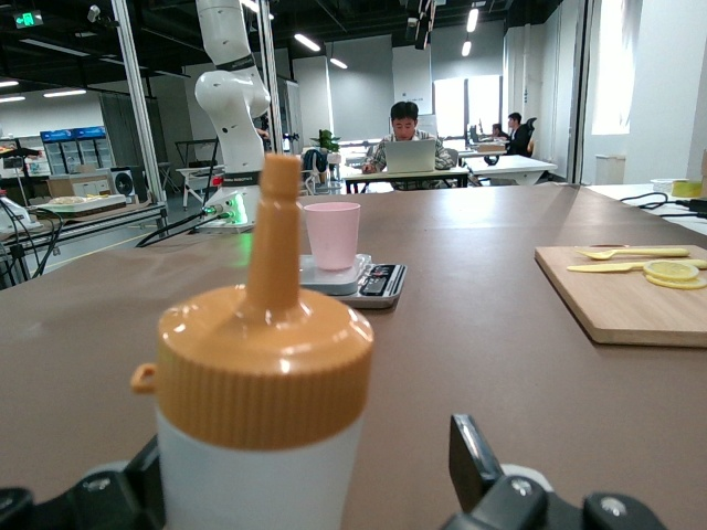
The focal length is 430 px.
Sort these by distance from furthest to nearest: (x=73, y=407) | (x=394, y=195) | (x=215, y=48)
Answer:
(x=394, y=195)
(x=215, y=48)
(x=73, y=407)

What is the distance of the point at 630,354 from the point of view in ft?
1.27

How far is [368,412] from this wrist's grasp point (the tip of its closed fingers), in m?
0.17

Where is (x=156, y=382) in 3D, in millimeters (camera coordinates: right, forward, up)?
(-44, 93, -25)

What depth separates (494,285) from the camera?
1.938ft

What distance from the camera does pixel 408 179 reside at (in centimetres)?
272.9

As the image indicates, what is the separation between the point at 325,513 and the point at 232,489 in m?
0.02

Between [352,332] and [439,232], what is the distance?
2.825 feet

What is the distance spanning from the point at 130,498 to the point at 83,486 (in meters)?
0.01

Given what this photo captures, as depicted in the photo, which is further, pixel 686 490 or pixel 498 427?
pixel 498 427

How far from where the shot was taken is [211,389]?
84 mm

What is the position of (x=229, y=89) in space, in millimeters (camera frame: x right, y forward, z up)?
(-306, 1022, 426)

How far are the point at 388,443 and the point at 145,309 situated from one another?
427 mm

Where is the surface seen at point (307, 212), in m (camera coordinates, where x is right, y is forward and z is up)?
(-0.064, 0.559, 0.071)

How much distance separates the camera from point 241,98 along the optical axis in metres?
1.05

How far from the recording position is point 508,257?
0.72 m

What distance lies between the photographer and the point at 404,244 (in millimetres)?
853

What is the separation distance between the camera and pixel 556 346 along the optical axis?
0.41 metres

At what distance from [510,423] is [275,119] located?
160.1 cm

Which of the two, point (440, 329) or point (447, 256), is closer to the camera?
point (440, 329)

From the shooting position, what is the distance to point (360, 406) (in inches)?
3.92

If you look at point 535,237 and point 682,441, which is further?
point 535,237

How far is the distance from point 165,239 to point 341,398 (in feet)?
3.54

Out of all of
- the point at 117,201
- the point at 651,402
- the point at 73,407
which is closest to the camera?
the point at 651,402

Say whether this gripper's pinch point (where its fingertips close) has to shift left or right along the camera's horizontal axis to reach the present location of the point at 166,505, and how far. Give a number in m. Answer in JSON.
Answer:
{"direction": "left", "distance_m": 0.035}

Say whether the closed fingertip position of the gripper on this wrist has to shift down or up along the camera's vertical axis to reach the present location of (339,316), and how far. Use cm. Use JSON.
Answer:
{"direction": "up", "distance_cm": 4.8}

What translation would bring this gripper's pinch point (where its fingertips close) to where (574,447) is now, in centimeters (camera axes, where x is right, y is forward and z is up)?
(15.4, 11.4, -5.9)
